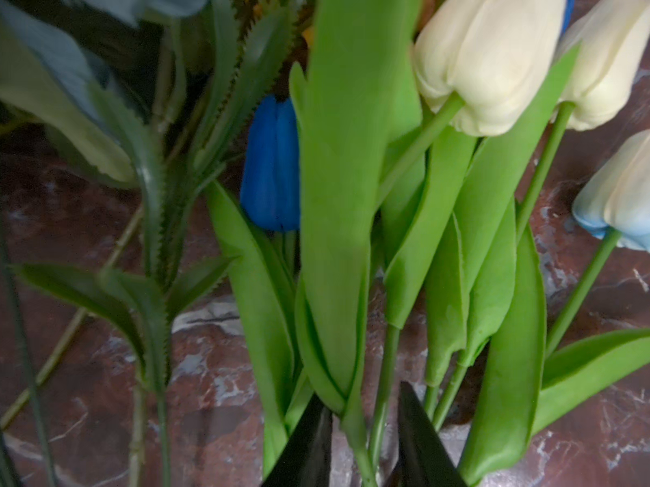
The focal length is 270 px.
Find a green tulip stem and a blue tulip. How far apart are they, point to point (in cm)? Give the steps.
Green tulip stem: pixel (567, 107), depth ≈ 10.7 cm
Blue tulip: pixel (272, 178), depth ≈ 8.7 cm
Offset across the image ≈ 11.3 cm
Depth offset = 10.7 − 8.7 = 2.0 cm
Total distance = √(offset across the image² + depth offset²) = √(11.3² + 2.0²) = 11.5 cm
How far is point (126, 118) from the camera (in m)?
0.065
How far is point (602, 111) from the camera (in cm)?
10.3
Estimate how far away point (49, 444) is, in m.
0.114
